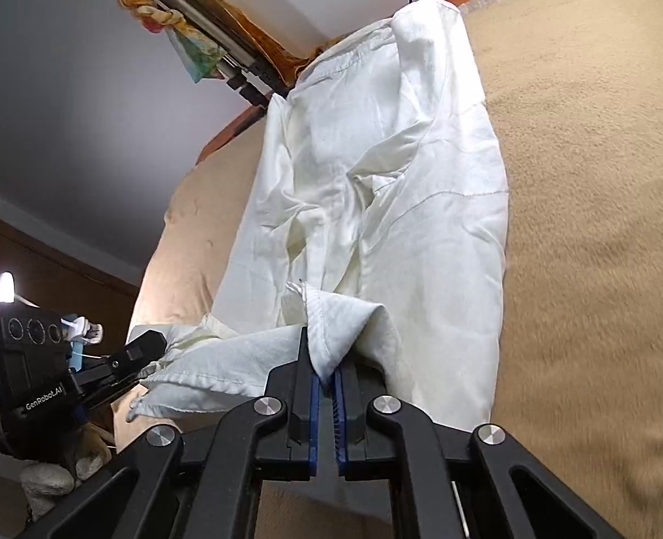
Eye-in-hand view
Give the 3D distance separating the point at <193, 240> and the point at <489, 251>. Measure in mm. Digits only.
412

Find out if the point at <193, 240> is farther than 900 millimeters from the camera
no

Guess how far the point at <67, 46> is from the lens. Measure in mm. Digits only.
388

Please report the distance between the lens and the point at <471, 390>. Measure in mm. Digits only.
138

